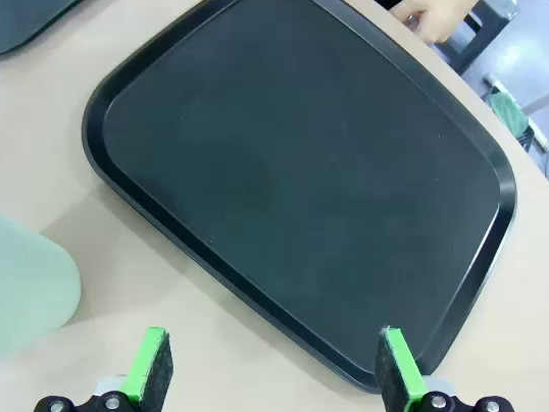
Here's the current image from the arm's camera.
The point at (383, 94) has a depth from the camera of 0.314 metres.
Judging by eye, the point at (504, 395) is 0.287 metres from the camera.
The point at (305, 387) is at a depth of 0.255 metres.
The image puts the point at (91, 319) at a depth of 0.234 metres.
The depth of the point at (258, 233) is 0.267 metres.
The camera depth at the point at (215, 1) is 0.292 metres.
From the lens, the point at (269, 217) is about 0.271 metres away.
